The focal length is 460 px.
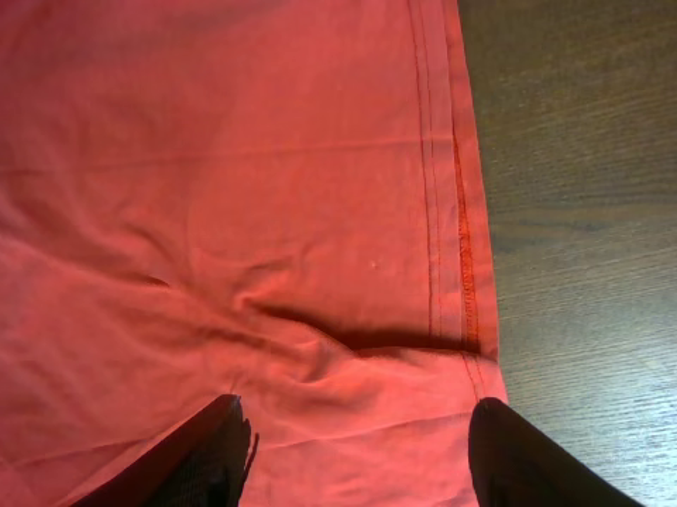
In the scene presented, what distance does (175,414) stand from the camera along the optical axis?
0.318 metres

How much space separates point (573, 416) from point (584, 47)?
0.716 feet

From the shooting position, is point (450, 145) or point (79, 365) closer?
point (450, 145)

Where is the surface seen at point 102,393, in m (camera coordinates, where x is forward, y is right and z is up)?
(0.327, -0.165, -0.099)

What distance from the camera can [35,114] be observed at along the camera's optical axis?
0.316 meters

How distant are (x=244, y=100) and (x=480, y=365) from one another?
0.216m

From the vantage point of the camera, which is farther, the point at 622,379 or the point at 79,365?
the point at 79,365

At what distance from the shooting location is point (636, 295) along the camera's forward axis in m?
0.260

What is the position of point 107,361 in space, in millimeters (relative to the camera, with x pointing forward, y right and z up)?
(323, -160, -75)

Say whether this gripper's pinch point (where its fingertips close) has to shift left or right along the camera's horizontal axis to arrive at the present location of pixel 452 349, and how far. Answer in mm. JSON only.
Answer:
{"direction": "right", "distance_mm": 66}

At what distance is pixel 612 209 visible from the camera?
0.258 meters

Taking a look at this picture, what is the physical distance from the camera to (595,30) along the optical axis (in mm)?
250

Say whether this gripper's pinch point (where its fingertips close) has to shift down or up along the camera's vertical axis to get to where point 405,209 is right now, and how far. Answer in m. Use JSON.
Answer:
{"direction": "up", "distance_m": 0.062}

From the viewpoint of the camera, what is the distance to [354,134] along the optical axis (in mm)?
279

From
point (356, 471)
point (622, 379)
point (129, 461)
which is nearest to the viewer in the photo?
point (622, 379)

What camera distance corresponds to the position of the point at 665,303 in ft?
0.845

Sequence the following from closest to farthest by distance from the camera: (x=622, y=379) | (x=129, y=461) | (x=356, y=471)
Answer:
(x=622, y=379) < (x=356, y=471) < (x=129, y=461)

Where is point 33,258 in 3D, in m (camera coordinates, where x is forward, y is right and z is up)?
(0.326, -0.213, -0.003)

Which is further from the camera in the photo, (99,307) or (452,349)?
(99,307)

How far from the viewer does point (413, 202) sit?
0.907ft

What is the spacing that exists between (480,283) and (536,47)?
5.55 inches

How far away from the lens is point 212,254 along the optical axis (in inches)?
11.90

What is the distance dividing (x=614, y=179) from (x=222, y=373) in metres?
0.271

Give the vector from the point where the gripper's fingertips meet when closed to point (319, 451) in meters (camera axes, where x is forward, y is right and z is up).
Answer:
(0.206, -0.016, -0.096)

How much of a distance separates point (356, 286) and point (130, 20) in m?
0.225

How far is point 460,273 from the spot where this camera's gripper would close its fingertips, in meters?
0.195

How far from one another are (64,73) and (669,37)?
0.372 meters
